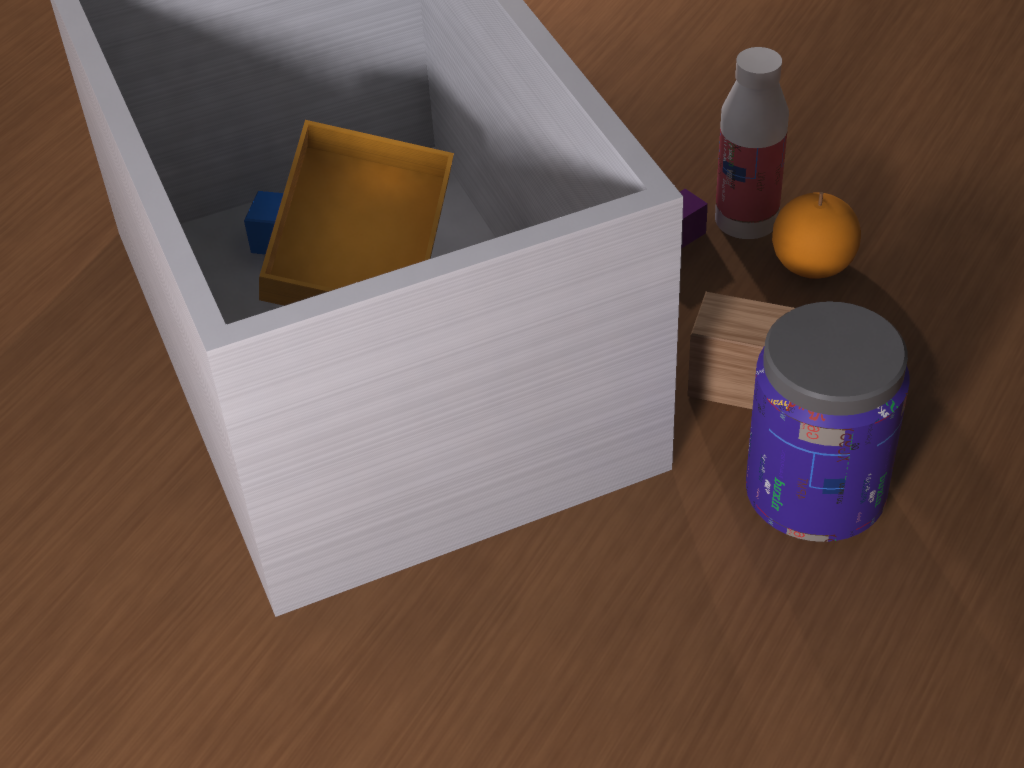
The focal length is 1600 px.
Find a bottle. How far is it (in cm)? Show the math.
Location: (752, 147)
Endpoints: (719, 140), (785, 145)
Span in pixels = √((785 − 719)² + (145 − 140)²) = 66 px
Actual span ≈ 4.5 cm
Distance = focal length × actual span / span in pixels = 1600 × 4.5 / 66 = 109.1 cm
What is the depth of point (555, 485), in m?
0.961
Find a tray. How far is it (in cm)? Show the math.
Location: (352, 212)
Endpoints: (279, 209), (433, 244)
Span in pixels = √((433 − 279)² + (244 − 209)²) = 158 px
Actual span ≈ 10.0 cm
Distance = focal length × actual span / span in pixels = 1600 × 10.0 / 158 = 101.3 cm
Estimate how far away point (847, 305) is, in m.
0.913
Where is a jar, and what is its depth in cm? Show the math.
Location: (826, 420)
Endpoints: (801, 538), (846, 303)
Span in pixels = √((846 − 801)² + (538 − 303)²) = 239 px
Actual span ≈ 14.3 cm
Distance = focal length × actual span / span in pixels = 1600 × 14.3 / 239 = 95.7 cm
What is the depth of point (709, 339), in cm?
99.7
